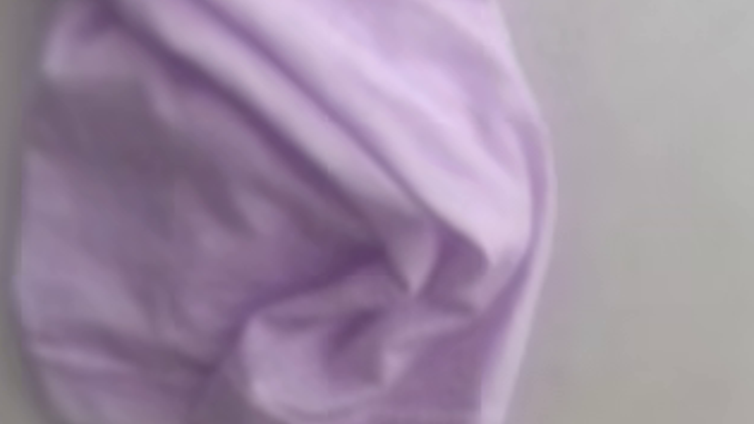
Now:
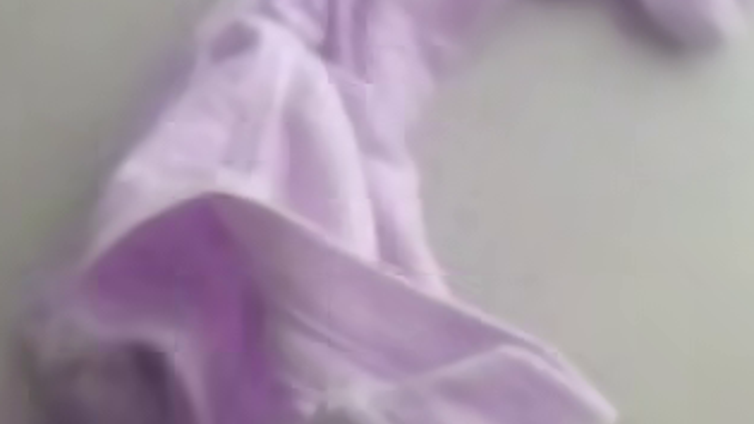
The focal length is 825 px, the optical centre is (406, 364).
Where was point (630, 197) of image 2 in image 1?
out of view
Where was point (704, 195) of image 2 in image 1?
out of view
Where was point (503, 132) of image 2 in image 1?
out of view
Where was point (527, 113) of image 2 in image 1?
out of view
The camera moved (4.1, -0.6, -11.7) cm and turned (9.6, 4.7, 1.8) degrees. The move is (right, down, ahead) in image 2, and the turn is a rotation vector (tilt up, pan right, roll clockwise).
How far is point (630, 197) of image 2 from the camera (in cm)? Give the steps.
Match in image 1: out of view, so can't triangulate
Estimated depth ≈ 31.3 cm
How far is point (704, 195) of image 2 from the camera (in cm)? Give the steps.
Match in image 1: out of view, so can't triangulate
Estimated depth ≈ 31.1 cm
